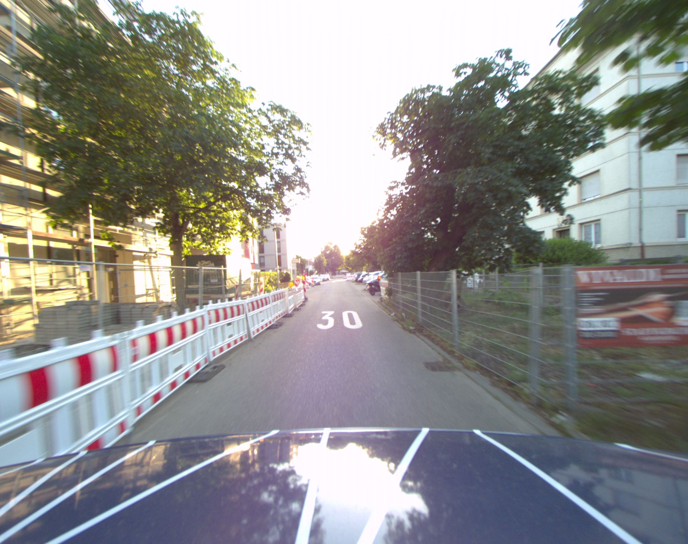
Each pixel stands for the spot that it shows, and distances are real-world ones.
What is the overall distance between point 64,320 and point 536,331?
9218mm

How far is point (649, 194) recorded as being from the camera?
55.5ft

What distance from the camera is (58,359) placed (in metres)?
6.27

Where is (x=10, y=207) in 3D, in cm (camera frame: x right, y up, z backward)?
(-1117, 217, -914)

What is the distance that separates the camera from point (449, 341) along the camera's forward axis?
6482 mm

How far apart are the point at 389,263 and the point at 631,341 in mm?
8146

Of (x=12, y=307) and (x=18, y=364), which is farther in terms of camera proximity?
(x=12, y=307)

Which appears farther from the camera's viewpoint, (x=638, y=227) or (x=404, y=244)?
(x=638, y=227)

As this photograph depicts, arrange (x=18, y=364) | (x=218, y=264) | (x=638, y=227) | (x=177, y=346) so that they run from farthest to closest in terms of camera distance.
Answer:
(x=638, y=227)
(x=218, y=264)
(x=18, y=364)
(x=177, y=346)

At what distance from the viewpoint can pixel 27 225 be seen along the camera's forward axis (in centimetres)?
961

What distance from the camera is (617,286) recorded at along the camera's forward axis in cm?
309

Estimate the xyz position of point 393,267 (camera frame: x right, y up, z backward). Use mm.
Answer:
(1695, 156, -10351)

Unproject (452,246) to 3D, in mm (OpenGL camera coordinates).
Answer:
(3729, 883, -10460)

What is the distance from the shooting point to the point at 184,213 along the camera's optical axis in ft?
36.1

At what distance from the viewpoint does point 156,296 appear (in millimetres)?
16478

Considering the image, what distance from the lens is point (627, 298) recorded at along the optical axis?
3130 millimetres

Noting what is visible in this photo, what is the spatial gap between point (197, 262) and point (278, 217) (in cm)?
440

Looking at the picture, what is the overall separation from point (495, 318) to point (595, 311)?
582 centimetres

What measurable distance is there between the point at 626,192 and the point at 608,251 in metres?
3.34

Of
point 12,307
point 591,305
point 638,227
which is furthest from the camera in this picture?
point 638,227

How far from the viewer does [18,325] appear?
29.6ft

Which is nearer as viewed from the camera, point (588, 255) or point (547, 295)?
point (547, 295)

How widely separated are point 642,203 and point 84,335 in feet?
82.3
